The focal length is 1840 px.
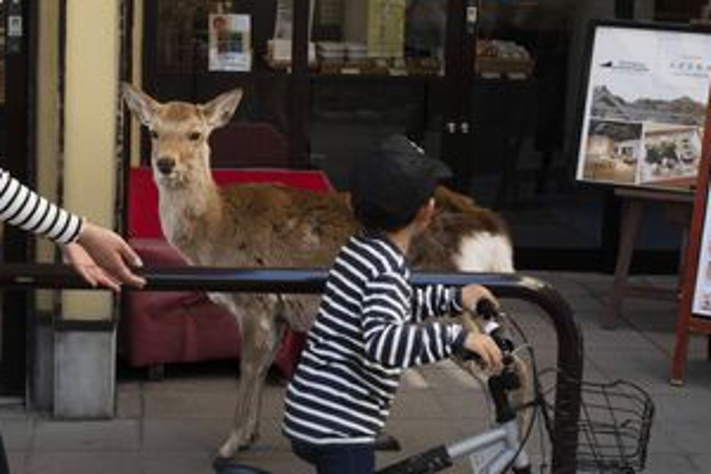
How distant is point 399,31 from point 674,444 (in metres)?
3.57

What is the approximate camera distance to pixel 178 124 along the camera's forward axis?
668 cm

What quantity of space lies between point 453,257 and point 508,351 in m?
1.70

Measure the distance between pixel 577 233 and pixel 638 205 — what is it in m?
1.47

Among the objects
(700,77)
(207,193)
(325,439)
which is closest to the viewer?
(325,439)

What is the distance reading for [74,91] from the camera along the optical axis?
7.11m

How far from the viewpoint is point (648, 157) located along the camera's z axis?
29.7ft

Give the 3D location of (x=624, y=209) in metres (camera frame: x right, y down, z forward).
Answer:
(1.37, -0.14, 9.47)

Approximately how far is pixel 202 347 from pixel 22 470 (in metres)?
1.40

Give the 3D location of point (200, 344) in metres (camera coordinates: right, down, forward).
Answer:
(-0.67, 0.46, 7.89)

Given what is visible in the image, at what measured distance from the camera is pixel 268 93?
9.83 meters

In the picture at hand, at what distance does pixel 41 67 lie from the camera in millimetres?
7309

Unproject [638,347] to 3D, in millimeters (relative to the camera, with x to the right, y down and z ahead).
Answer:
(1345, 525, 8845)

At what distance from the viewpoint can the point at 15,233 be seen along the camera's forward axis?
7.56 meters

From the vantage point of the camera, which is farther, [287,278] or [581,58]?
[581,58]

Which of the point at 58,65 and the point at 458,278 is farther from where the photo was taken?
the point at 58,65

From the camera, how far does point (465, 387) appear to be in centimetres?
806

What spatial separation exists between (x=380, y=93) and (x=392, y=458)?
11.4ft

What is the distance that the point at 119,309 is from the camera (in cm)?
773

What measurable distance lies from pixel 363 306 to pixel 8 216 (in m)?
0.96

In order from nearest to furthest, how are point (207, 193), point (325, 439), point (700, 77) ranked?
point (325, 439) → point (207, 193) → point (700, 77)

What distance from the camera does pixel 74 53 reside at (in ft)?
23.3

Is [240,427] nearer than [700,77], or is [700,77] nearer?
[240,427]
